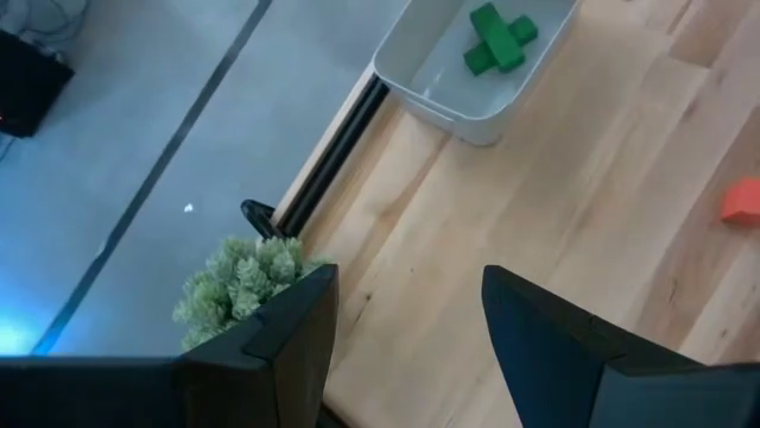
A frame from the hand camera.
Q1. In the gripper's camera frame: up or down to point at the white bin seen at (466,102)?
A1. up

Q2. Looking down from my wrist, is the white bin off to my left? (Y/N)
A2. N

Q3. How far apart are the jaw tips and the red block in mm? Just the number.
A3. 330

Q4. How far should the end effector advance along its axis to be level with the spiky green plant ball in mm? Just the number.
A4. 177

